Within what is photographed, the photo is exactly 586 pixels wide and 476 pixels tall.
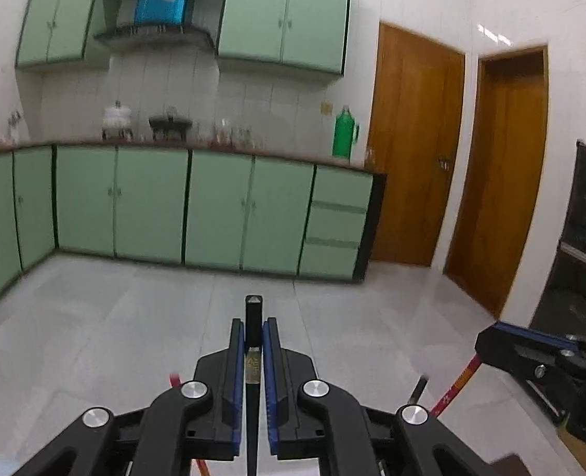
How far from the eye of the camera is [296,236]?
1.975 metres

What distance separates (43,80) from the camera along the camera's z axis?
1.795 metres

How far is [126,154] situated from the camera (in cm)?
166.6

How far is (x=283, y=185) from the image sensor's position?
1.863 metres

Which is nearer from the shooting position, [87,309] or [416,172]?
[87,309]

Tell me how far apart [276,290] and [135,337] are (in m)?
0.917

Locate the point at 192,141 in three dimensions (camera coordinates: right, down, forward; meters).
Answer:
(-0.634, -0.632, 1.923)

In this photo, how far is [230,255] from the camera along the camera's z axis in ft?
6.426

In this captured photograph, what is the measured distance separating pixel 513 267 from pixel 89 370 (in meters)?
2.624

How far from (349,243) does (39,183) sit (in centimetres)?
200.9

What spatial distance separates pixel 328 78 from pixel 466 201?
63.87 inches

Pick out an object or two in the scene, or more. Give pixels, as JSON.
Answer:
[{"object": "chopstick", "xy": [252, 417]}]

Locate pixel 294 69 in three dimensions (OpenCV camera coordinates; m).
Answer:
(0.038, -1.082, 1.857)

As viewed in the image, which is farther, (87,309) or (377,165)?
(377,165)

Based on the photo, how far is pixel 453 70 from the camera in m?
2.298

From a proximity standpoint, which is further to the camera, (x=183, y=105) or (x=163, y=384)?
(x=183, y=105)

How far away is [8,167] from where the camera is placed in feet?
3.669

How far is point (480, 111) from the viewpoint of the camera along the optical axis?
233.0 centimetres
